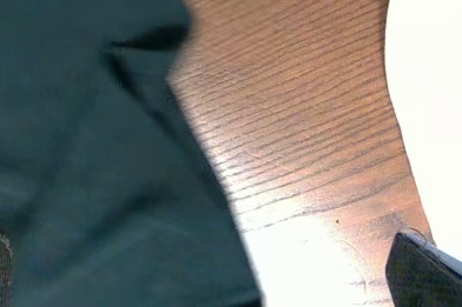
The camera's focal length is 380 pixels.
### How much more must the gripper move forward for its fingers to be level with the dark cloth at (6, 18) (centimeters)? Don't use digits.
fifteen centimetres

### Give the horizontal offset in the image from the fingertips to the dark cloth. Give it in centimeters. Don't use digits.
eleven centimetres left

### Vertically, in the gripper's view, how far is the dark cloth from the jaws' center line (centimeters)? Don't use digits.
three centimetres up

